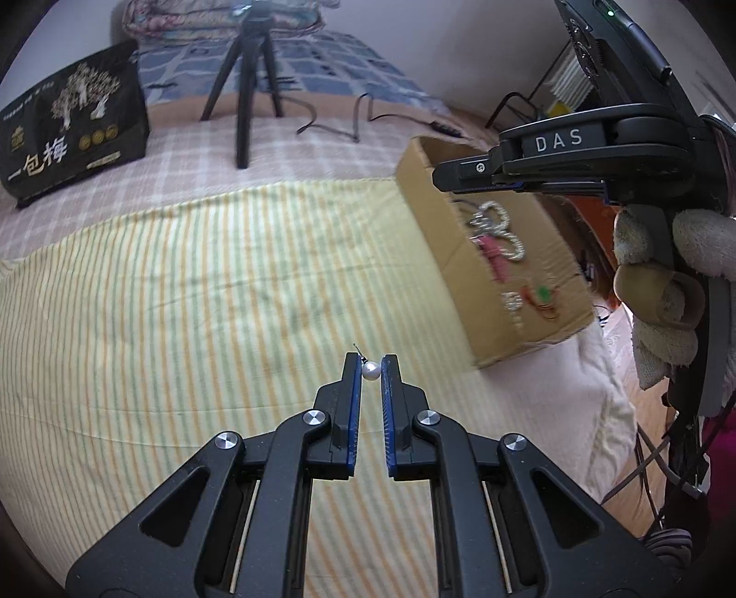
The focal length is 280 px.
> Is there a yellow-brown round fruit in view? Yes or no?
No.
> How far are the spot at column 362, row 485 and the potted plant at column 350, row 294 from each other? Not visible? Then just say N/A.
N/A
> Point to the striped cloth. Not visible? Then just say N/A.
column 183, row 285
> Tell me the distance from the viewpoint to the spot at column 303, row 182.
I'd estimate 27.1 cm.
